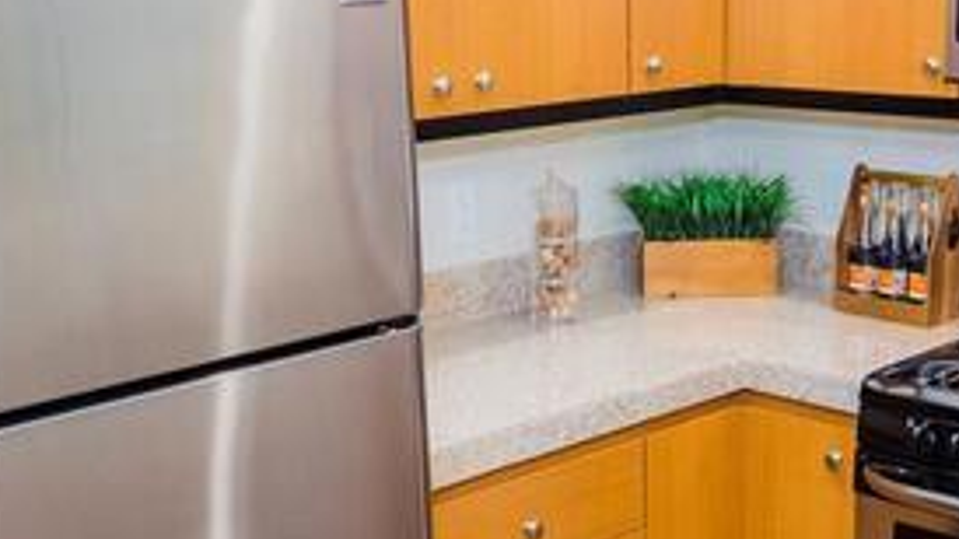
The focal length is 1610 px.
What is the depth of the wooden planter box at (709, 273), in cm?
317.4
